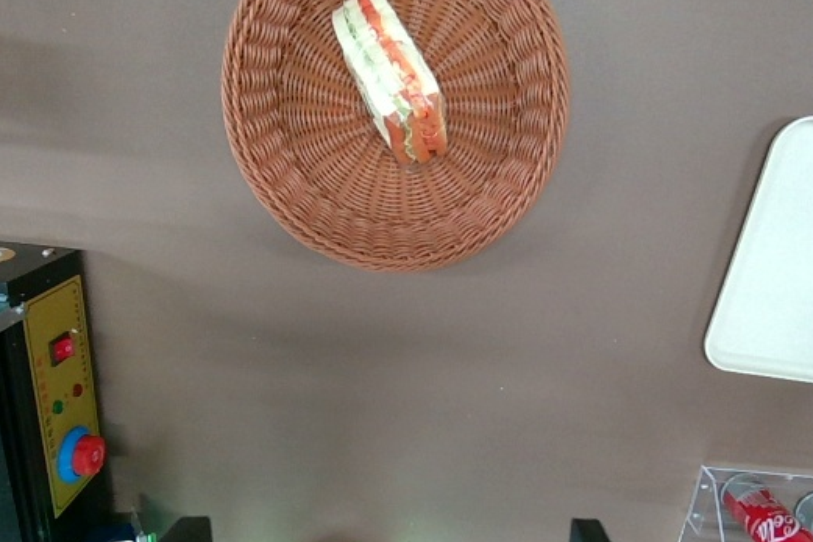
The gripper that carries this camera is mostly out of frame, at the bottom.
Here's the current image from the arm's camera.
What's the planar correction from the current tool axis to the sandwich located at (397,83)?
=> left 1.8 cm, then up 18.6 cm
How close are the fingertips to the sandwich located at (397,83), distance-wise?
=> 36.7 cm
